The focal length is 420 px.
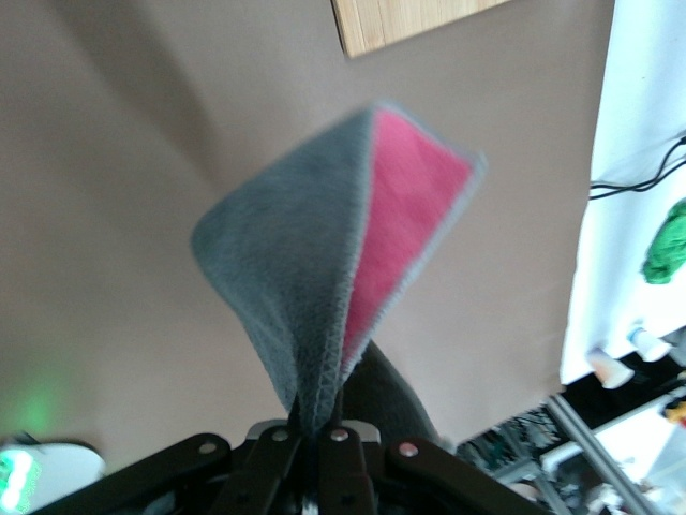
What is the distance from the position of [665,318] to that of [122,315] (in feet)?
4.125

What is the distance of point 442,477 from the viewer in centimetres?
9.8

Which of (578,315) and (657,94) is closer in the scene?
(657,94)

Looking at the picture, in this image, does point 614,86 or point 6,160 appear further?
point 614,86

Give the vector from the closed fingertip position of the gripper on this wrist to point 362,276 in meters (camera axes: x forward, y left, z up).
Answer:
(0.007, -0.017, 0.056)

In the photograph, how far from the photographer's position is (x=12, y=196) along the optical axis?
413 mm

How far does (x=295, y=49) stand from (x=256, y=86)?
0.053 m

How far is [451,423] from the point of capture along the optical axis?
1029mm

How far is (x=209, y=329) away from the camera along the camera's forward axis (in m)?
0.596

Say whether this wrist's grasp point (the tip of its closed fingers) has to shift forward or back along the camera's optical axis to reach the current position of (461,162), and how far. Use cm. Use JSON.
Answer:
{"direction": "forward", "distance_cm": 8.0}

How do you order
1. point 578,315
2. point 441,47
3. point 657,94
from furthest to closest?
1. point 578,315
2. point 657,94
3. point 441,47

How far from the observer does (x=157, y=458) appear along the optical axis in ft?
0.345

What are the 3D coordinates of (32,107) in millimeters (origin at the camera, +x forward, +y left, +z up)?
(376, 286, 141)

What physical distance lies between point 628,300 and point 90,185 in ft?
3.553

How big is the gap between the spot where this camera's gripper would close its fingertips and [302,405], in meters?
0.032

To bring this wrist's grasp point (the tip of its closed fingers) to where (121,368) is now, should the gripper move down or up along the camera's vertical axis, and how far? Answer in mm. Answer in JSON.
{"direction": "down", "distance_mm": 89}

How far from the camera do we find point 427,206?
0.660 feet

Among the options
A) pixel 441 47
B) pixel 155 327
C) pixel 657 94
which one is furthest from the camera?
pixel 657 94

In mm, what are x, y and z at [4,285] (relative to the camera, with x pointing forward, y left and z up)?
(464, 385, -27)

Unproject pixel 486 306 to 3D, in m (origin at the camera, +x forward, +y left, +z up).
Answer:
(0.784, -0.264, -0.083)

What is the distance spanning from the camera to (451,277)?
0.702 meters

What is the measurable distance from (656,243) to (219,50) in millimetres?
905

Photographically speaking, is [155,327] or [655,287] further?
[655,287]

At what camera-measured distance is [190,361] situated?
2.033ft

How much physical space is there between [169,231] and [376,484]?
0.447 meters

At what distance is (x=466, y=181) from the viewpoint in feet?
0.801

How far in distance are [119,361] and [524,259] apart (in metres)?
0.671
